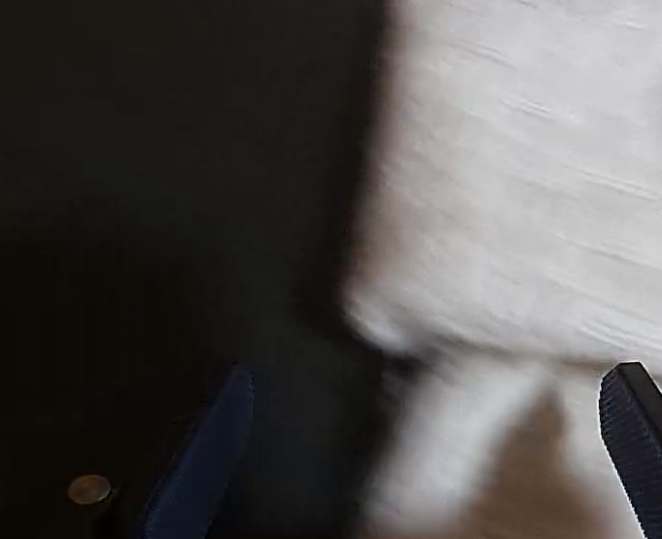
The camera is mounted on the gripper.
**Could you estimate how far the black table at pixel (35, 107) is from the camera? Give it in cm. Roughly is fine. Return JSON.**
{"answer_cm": 21}

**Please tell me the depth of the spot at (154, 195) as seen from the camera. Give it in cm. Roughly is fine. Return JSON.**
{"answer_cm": 19}

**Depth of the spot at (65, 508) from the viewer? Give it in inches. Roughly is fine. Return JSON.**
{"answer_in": 3}

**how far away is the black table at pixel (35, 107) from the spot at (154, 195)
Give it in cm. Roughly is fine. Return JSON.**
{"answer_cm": 8}

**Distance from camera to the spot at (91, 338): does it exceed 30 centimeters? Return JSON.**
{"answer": false}

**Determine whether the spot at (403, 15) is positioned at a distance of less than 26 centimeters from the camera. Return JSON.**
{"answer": true}

